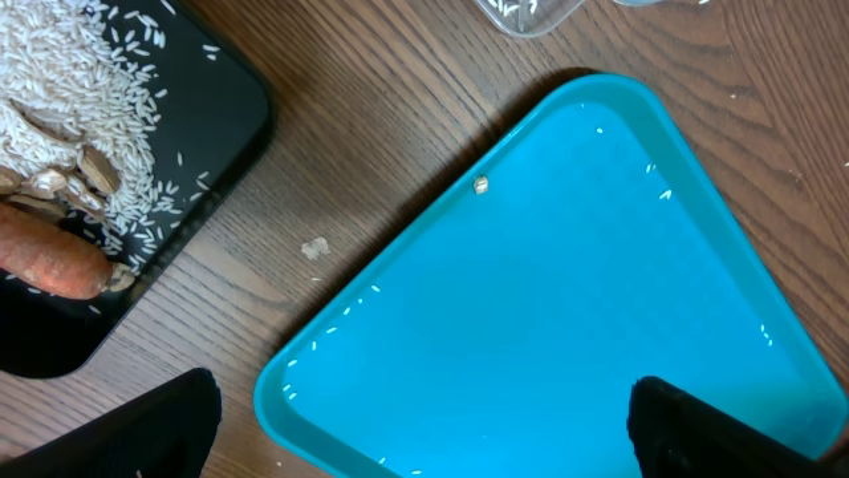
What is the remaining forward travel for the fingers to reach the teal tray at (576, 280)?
roughly 6.7 inches
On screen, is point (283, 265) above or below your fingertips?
above
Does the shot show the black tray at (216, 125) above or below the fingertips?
above
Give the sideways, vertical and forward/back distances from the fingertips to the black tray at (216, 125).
4.0 inches left; 1.2 inches up; 5.7 inches forward
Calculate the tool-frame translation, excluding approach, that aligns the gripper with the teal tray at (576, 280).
3.9 inches right; 2.9 inches down
